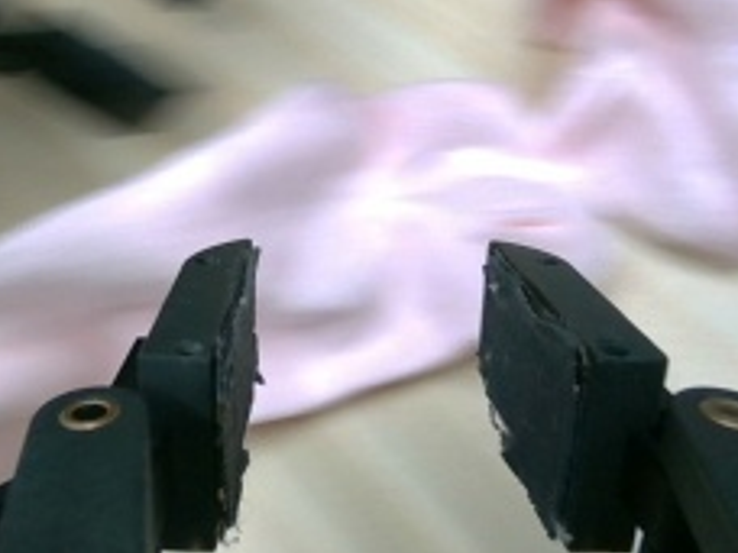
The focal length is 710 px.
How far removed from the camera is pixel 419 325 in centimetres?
17.6

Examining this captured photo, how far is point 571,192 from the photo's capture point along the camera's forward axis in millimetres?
194

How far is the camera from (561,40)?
0.215 m

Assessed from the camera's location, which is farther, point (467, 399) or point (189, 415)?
point (467, 399)

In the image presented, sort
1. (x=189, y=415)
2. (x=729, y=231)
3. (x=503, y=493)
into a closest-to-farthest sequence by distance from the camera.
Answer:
(x=189, y=415), (x=503, y=493), (x=729, y=231)

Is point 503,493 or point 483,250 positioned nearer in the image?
point 503,493

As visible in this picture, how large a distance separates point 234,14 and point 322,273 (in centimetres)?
11.8

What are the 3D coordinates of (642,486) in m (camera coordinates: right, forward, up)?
(0.029, 0.077, -0.022)

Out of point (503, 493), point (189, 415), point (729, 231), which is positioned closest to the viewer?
point (189, 415)

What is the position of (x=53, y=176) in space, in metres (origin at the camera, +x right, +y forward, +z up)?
(-0.105, 0.224, 0.033)

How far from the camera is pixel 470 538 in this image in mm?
159

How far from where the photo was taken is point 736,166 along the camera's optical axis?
18.4cm

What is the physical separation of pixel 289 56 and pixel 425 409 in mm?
128

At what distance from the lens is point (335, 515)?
164 mm

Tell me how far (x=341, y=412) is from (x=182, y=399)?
0.104 meters

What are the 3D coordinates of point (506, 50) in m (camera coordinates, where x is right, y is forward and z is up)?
(0.042, 0.220, 0.070)

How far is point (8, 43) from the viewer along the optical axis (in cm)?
15.1

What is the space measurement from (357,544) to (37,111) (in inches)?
7.21

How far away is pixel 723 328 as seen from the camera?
0.172m

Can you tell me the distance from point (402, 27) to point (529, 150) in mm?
64

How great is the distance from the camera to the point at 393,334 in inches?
6.89

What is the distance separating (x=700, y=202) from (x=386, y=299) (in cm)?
8.4
